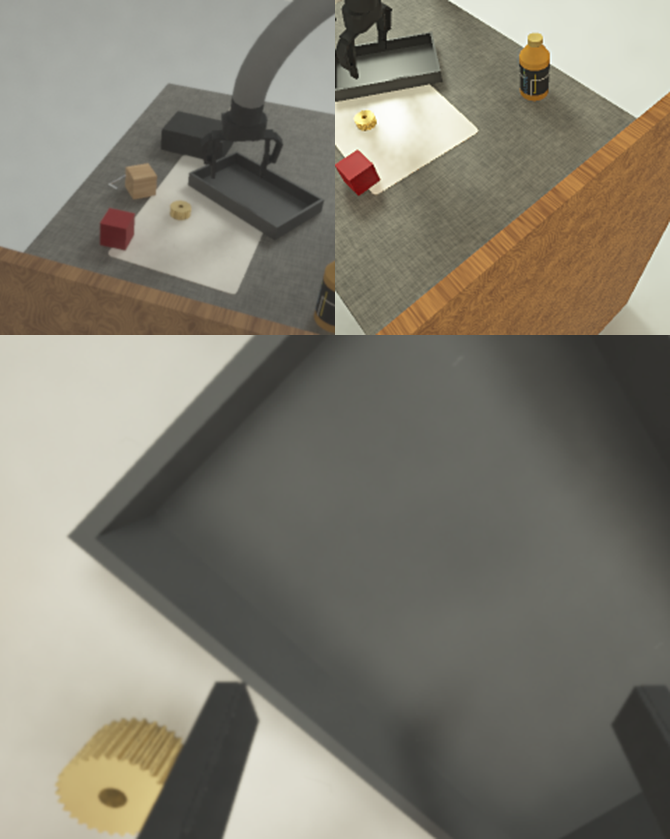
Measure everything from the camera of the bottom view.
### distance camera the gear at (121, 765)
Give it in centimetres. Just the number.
16.1

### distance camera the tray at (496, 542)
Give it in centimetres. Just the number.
12.9

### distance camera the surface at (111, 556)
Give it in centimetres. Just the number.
11.4

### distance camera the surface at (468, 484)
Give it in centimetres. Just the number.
12.2

